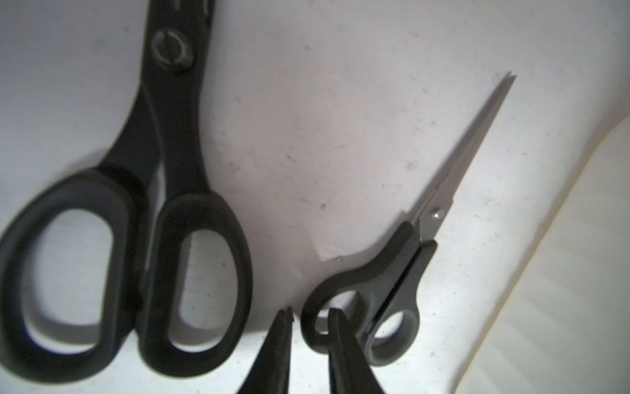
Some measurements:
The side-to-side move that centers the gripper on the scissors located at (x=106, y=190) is 5.7 centimeters left.
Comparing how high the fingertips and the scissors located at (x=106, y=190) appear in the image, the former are lower.
